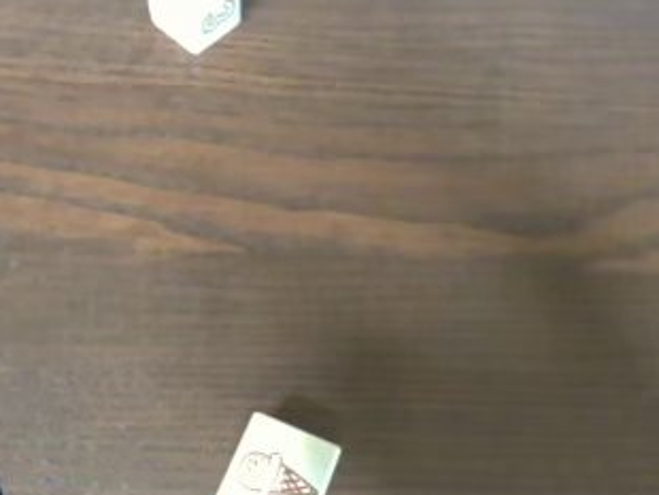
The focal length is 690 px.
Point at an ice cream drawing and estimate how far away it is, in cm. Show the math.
Position in the image: (266, 476)
Endpoints: (239, 475), (300, 475)
Apparent size = 300 − 239 = 61 px
True size ≈ 1.9 cm
Depth = focal length × true size / apparent size = 690 × 1.9 / 61 = 21.5 cm
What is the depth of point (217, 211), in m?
0.28
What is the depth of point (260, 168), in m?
0.29
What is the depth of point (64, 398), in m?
0.24
